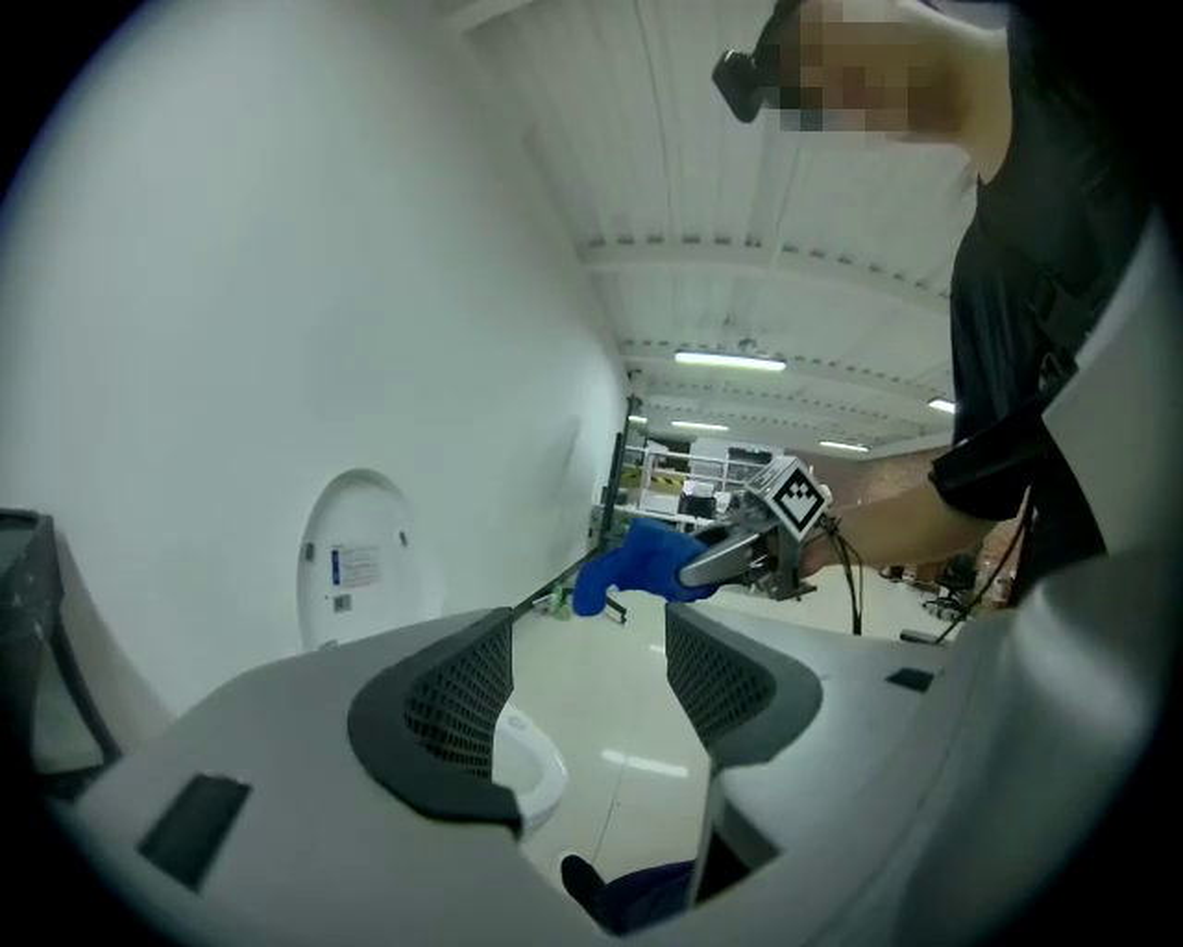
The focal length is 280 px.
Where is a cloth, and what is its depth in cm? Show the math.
Position in the image: (631, 561)
Endpoints: (635, 518), (645, 592)
Apparent size = sqrt((645 - 635)**2 + (592 - 518)**2) = 75 px
Real size ~ 8.4 cm
Depth = focal length * real size / apparent size = 280 * 8.4 / 75 = 31.4 cm
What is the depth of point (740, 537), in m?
0.281
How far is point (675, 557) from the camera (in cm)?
28.3
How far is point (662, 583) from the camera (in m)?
0.282
